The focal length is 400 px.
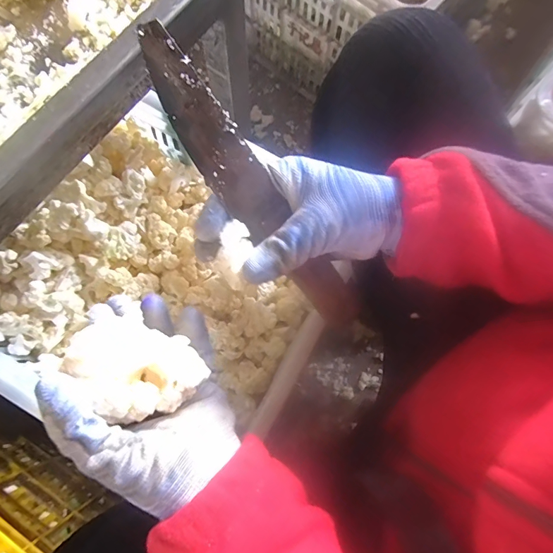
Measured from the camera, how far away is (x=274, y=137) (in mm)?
756

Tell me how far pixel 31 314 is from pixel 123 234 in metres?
0.136

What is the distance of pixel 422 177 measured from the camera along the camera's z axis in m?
0.247

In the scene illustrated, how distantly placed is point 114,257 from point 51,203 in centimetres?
9.0

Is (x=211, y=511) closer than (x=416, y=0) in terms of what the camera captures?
Yes

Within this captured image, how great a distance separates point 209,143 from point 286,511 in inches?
8.55

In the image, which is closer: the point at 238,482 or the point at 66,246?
the point at 238,482

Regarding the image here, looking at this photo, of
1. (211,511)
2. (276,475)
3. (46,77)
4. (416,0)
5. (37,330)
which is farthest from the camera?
(416,0)

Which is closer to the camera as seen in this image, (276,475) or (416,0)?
(276,475)

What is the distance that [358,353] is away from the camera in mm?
674

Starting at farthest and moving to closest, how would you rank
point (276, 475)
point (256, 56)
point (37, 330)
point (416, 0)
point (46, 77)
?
point (256, 56)
point (416, 0)
point (37, 330)
point (46, 77)
point (276, 475)

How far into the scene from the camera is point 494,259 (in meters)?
0.254

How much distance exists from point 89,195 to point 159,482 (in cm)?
38.2

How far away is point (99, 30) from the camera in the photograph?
1.099ft

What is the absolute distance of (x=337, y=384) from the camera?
2.143ft

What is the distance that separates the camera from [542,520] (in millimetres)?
157

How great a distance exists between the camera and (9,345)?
452 millimetres

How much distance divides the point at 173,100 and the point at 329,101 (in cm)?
19.3

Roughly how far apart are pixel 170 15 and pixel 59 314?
339 mm

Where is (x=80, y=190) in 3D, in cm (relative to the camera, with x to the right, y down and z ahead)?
(-22.7, -10.0, 45.9)

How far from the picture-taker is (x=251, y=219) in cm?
25.4

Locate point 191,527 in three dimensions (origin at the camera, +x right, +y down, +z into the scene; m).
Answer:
(-0.044, 0.130, 0.206)

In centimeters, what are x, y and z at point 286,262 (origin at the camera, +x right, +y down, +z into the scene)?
(0.6, -0.9, 24.5)
